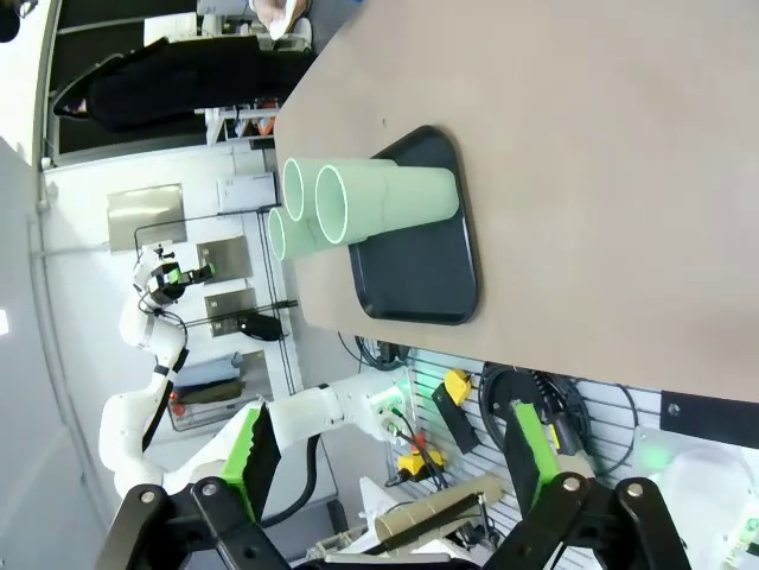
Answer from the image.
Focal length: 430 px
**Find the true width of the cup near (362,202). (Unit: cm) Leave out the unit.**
7.1

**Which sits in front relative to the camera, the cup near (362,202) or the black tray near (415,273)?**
cup

